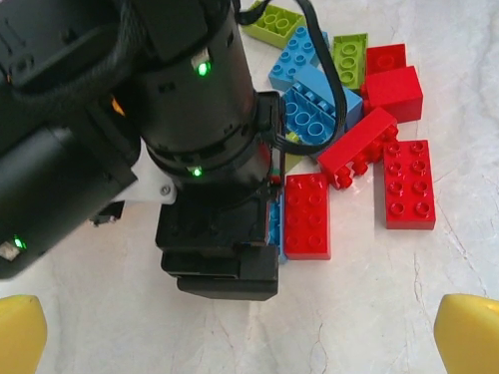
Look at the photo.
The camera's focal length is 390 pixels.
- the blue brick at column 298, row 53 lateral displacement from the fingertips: Right 0.059 m
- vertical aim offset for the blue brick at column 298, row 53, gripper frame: Up 0.008 m
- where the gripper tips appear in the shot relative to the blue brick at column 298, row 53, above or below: Below
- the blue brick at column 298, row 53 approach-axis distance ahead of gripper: 0.311 m
